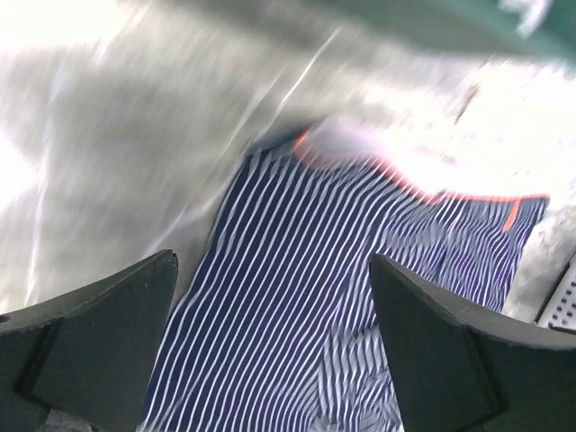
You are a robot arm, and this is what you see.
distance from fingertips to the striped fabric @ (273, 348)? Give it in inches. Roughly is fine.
4 inches, roughly.
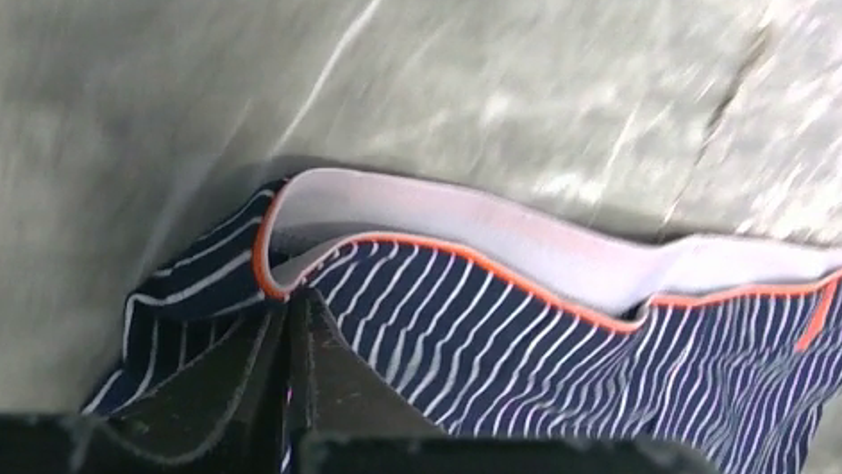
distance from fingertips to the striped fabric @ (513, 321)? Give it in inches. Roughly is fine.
3 inches, roughly.
